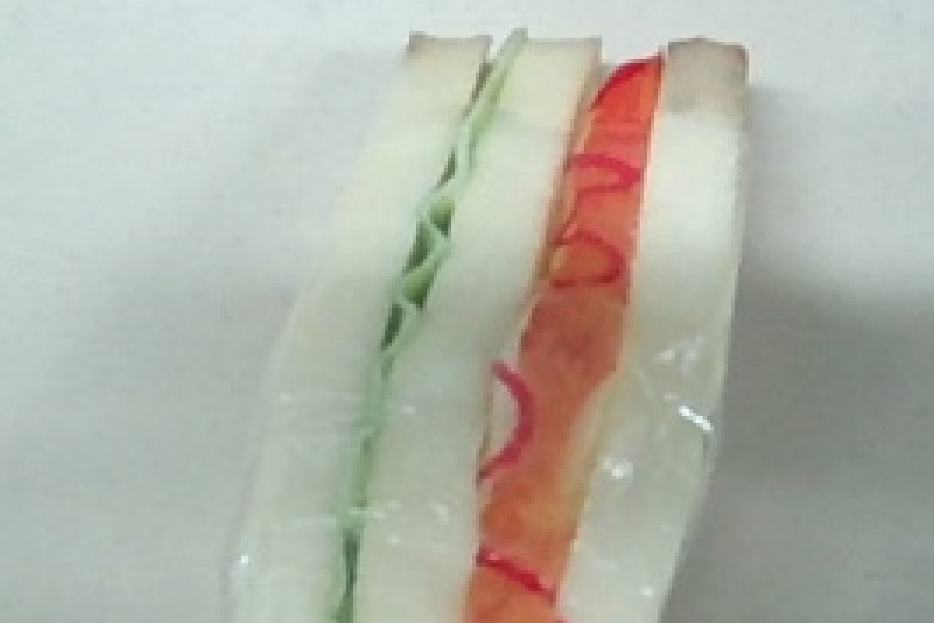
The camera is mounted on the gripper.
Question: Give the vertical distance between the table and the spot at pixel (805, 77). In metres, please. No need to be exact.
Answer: 0.00

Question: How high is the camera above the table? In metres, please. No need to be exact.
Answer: 0.21

